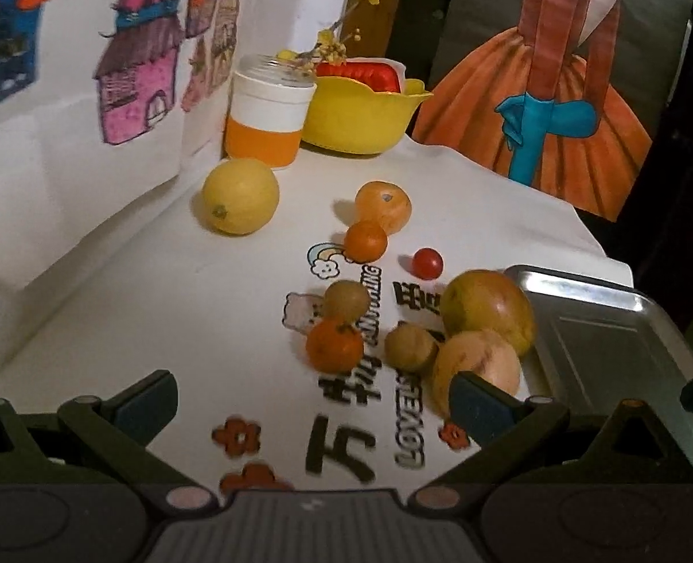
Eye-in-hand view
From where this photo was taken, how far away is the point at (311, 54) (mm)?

402 mm

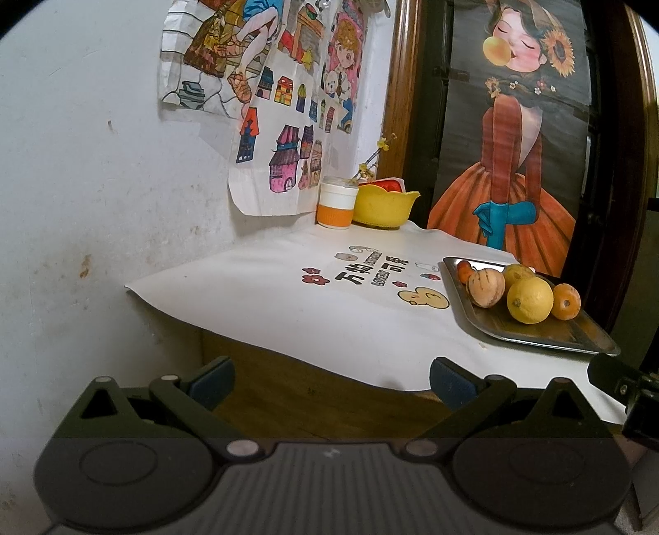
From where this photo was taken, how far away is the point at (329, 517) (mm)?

39 mm

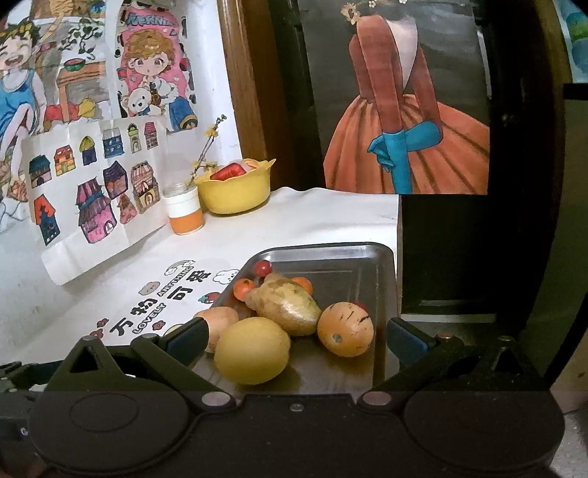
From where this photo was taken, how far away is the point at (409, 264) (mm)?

1009 mm

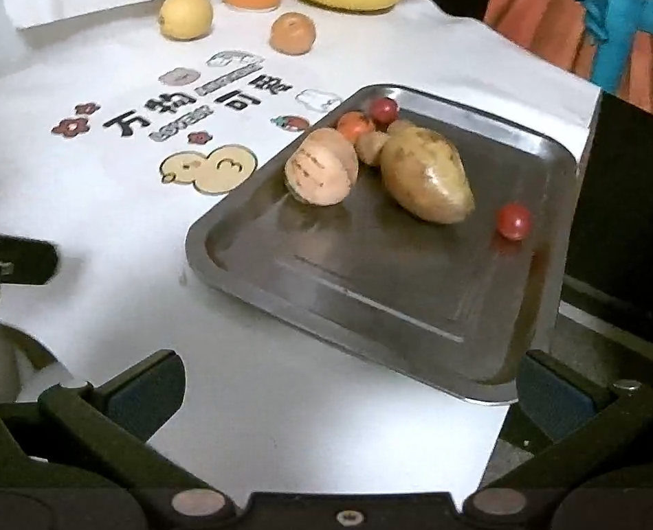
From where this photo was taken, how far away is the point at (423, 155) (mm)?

312 mm

